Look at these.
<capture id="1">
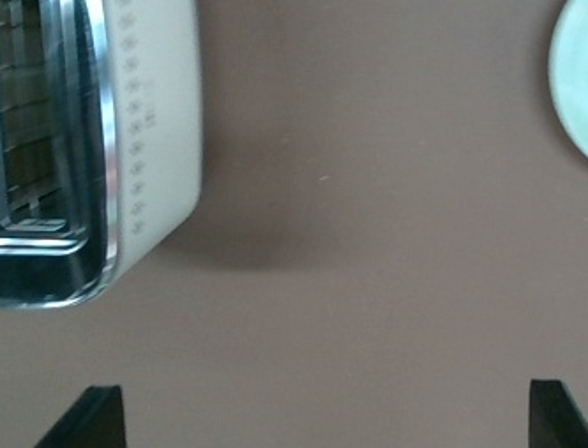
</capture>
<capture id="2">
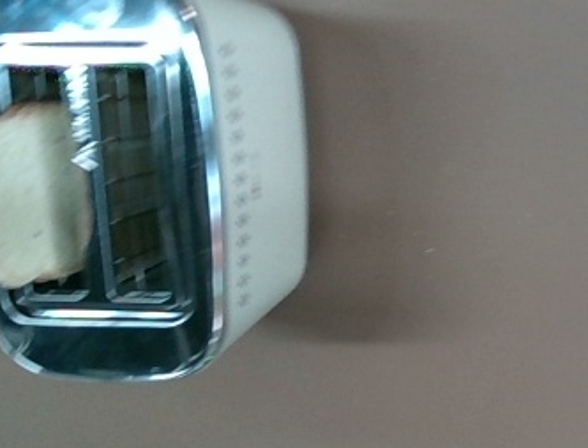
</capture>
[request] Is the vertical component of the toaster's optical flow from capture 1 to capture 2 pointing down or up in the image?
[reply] down
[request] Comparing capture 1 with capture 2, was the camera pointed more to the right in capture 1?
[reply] yes
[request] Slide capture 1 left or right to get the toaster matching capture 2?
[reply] right
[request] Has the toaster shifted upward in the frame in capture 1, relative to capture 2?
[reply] yes
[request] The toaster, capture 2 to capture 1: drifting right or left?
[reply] left
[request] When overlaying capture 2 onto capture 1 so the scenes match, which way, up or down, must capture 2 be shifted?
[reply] up
